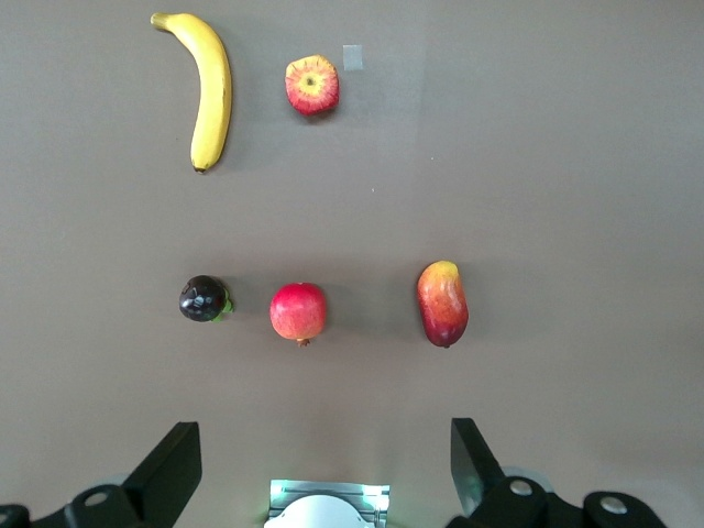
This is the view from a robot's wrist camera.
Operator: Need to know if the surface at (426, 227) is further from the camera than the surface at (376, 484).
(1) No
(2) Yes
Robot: 1
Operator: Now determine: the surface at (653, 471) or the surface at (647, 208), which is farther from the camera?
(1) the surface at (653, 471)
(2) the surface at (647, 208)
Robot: 1
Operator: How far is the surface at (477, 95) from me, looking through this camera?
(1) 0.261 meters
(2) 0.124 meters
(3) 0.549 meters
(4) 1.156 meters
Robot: 3
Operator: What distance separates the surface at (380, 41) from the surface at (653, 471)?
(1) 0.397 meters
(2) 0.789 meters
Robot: 2
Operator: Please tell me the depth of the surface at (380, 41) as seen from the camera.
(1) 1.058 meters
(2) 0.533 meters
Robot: 2
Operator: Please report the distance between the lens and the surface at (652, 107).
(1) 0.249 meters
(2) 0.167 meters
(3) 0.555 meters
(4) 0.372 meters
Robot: 3
